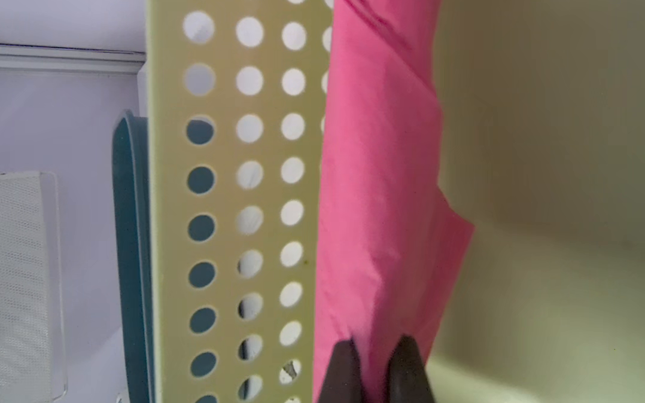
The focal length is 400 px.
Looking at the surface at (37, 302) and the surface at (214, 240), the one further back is the surface at (37, 302).
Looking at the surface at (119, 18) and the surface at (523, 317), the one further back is the surface at (119, 18).
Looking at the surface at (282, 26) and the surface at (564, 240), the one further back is the surface at (282, 26).
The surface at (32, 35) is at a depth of 60.0 centimetres.
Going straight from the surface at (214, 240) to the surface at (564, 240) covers 10.5 centimetres.
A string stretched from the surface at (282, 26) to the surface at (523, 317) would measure 11.1 centimetres.
